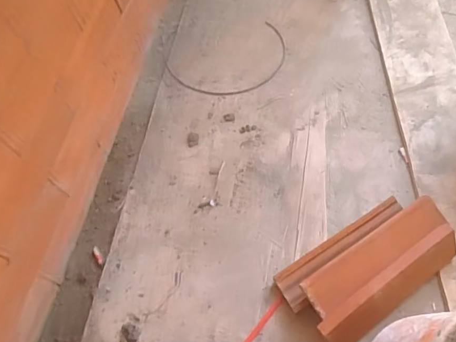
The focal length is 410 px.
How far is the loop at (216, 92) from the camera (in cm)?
84.2
